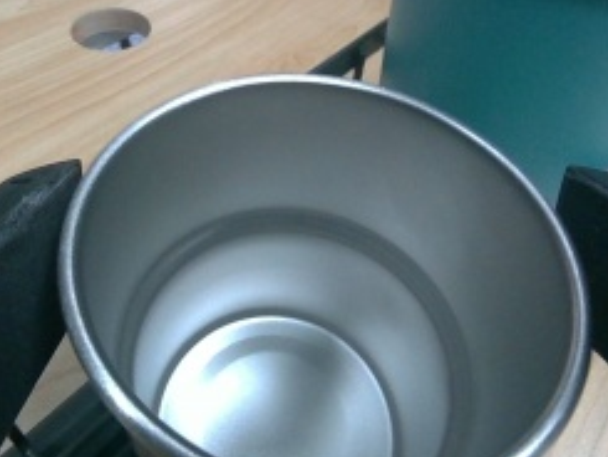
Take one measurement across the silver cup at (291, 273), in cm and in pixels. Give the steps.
Physical span ≈ 7.0 cm
Edge pixels: (60, 273), (581, 273)
Span in pixels = 581 - 60 = 521 px
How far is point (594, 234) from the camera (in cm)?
8.5
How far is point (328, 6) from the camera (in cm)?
38.7
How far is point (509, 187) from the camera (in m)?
0.084
